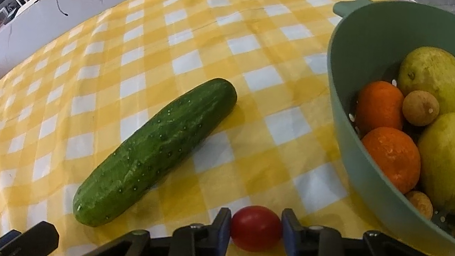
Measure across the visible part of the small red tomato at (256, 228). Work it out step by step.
Actual span ≈ 2.5 cm
Opposite edges: (256, 205), (256, 252)
Apparent span = 252 - 205 = 47 px
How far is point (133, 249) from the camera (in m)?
0.073
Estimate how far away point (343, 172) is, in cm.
17.6
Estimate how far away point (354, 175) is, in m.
0.130
